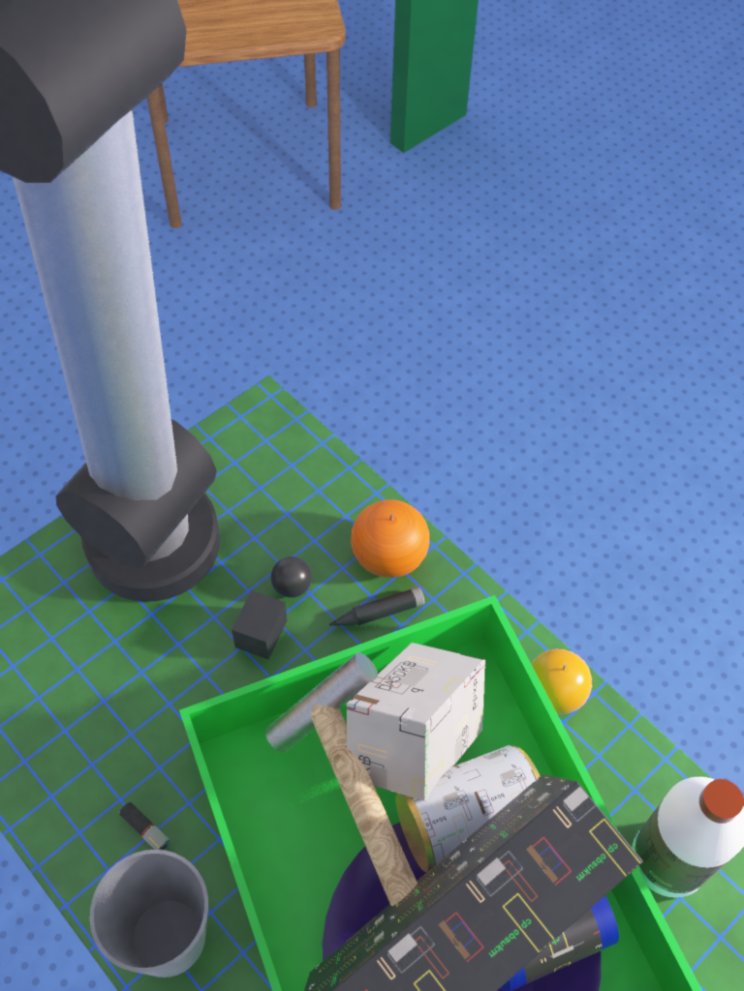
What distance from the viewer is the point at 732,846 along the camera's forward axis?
0.846 meters

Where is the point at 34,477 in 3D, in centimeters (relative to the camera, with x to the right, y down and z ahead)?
(-67.4, -3.6, 221.4)

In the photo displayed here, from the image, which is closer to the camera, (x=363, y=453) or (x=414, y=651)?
(x=414, y=651)

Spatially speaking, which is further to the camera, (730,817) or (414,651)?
(414,651)

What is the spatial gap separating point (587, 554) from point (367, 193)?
1.087 meters

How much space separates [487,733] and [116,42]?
673 mm

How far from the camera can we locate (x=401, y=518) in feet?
3.493

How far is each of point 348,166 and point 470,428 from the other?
83.6 centimetres

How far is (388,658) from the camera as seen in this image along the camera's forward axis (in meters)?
1.021

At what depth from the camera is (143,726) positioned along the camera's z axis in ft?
3.347

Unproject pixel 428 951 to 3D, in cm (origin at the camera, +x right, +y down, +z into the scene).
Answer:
(3.6, 28.8, 69.8)

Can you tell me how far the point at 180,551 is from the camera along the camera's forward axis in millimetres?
1081

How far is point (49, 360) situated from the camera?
2378mm

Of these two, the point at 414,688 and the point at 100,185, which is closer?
the point at 100,185

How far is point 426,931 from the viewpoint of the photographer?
0.701 meters

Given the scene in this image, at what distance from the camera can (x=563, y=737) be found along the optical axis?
942 millimetres

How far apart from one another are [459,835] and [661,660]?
1228 mm
